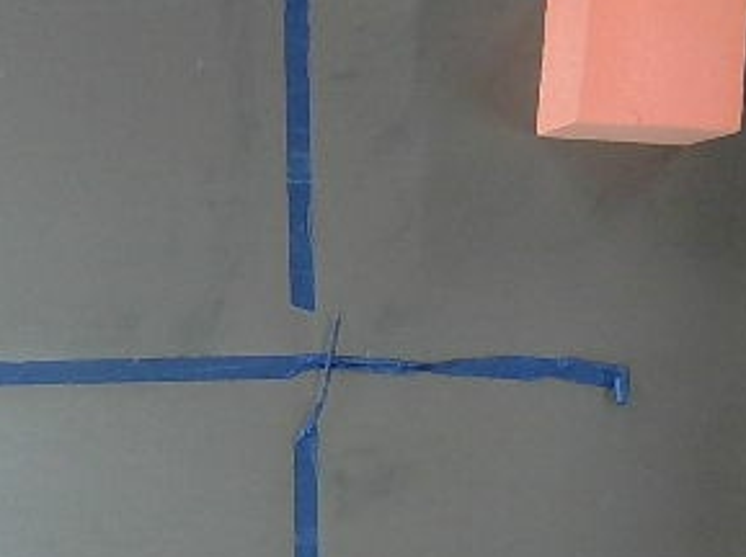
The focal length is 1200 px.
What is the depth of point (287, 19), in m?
0.489
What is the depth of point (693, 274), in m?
0.497
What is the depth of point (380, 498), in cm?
50.1
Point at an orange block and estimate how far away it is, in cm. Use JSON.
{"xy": [646, 34], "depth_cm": 43.0}
